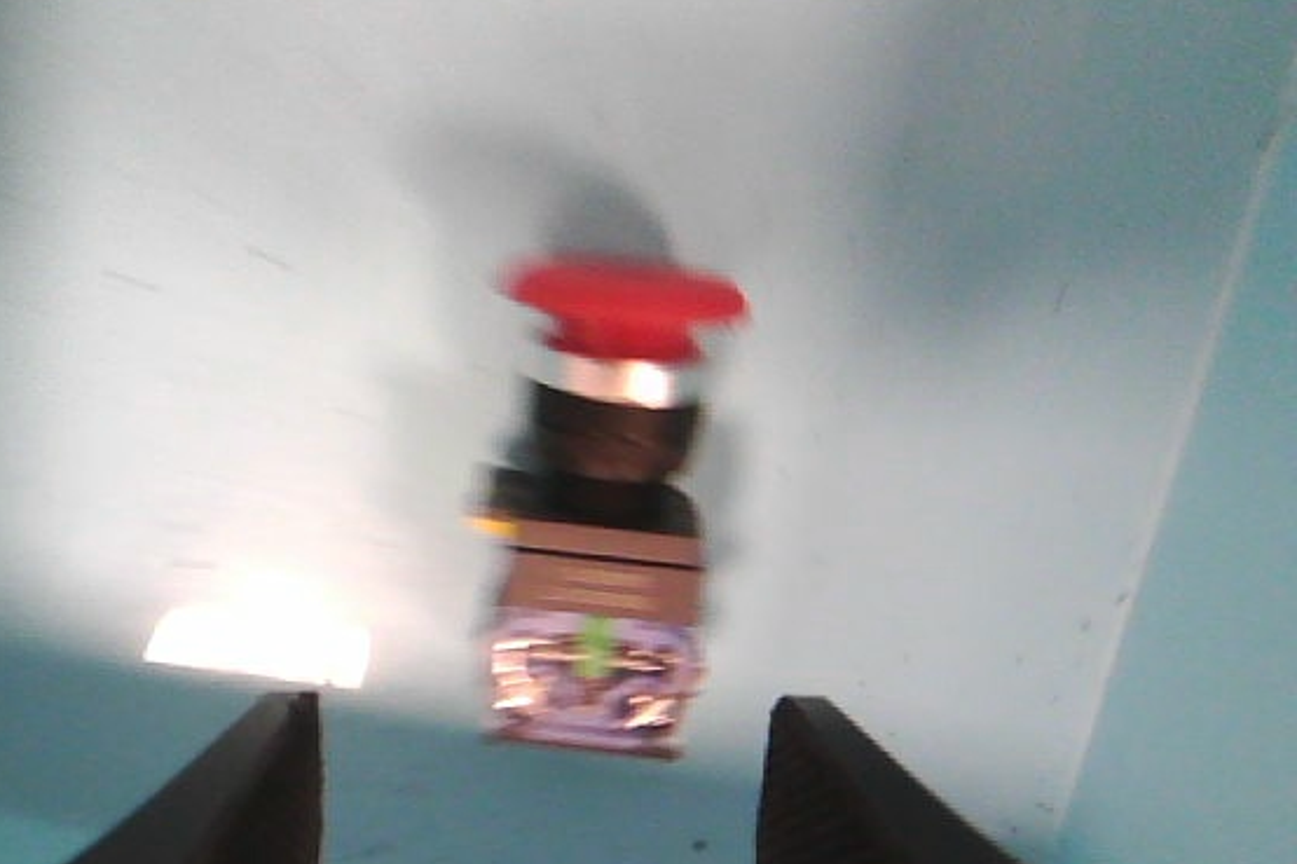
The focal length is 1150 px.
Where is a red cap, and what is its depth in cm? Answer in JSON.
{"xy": [623, 310], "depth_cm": 17.5}
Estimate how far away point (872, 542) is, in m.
0.223
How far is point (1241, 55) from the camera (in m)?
0.202
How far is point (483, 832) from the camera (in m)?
0.235
